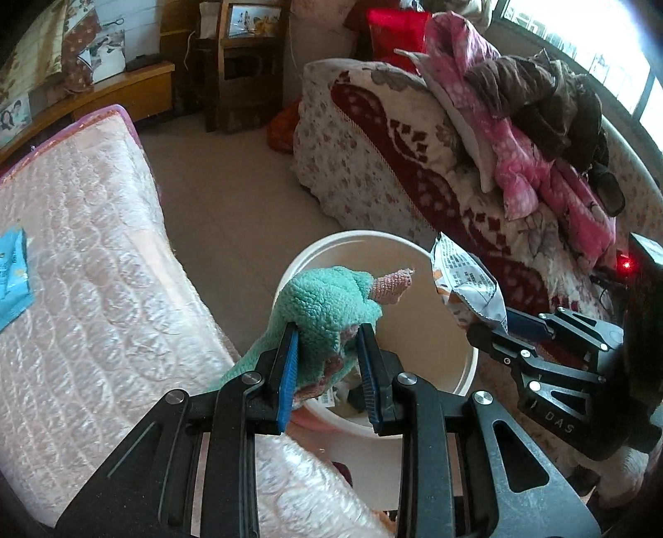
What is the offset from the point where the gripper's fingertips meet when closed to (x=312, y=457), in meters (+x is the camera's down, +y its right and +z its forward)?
(0.088, -0.010, 0.004)

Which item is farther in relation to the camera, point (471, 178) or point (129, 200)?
point (471, 178)

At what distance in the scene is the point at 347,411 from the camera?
16.47 inches

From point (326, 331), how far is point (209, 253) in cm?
70.4

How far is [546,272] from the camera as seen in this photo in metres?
0.361

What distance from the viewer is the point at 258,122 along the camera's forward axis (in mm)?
1142

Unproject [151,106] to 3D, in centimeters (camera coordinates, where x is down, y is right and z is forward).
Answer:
(-81.7, -87.8, 83.7)

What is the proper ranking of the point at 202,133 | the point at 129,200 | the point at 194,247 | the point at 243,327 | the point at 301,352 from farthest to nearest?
the point at 202,133
the point at 194,247
the point at 243,327
the point at 129,200
the point at 301,352

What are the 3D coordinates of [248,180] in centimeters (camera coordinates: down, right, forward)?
(-35.5, -31.0, 92.3)

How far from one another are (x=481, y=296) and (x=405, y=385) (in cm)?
10.9

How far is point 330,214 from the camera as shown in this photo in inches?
33.61

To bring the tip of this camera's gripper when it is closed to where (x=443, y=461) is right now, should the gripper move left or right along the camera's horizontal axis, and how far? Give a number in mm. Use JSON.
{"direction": "right", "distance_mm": 26}

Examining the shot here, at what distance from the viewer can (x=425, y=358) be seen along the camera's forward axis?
1.289 ft

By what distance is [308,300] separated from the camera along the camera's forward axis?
0.363 ft

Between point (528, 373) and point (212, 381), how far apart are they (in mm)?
187

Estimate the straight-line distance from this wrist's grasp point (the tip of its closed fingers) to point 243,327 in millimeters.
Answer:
534

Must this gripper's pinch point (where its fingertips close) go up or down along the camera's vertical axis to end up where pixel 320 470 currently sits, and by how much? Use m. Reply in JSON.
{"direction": "down", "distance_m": 0.092}

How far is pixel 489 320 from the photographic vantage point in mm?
139

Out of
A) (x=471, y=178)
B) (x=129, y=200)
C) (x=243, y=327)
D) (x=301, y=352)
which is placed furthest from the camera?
(x=243, y=327)

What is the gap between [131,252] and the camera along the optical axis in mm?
166

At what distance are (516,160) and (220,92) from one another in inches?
45.84

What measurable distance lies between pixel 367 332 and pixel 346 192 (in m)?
0.663

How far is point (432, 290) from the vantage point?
363 mm

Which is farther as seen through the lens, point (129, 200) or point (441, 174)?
point (441, 174)

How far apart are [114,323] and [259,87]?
1.289 meters

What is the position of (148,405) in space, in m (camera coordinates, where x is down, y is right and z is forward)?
(0.082, -0.109, 0.111)

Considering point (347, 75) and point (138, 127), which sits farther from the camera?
point (138, 127)
